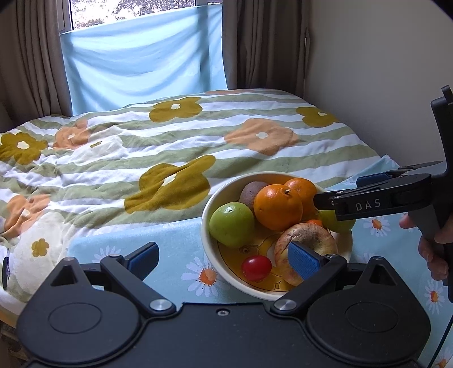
is the cherry tomato located at (256, 267) over 0.02 m wide
True or false? true
Next: the cherry tomato located at (256, 267) or the daisy-print worktop located at (180, 235), which is closer to the camera? Tell me briefly. The cherry tomato is closer to the camera.
Tell me how far into the scene the blemished apple located at (307, 238) sits, measured from the camera. [m] Tell me briefly. About 0.200 m.
